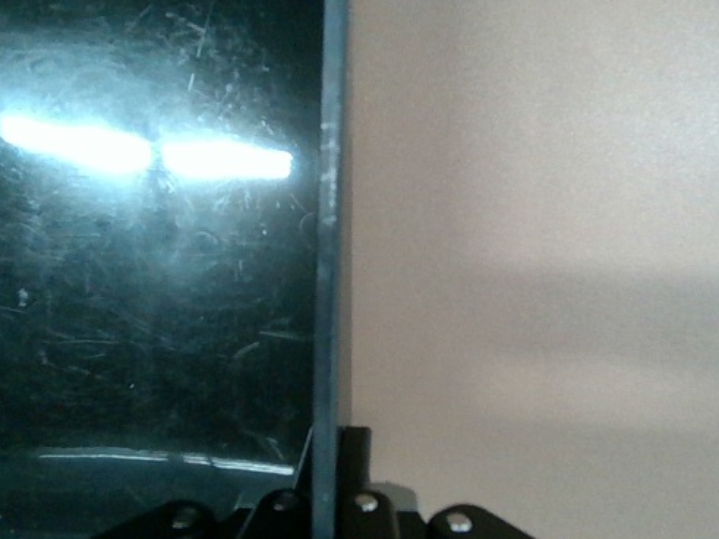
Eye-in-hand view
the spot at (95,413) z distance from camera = 0.21m
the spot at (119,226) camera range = 0.20m
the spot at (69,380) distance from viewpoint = 0.21m
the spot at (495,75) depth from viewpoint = 0.19m
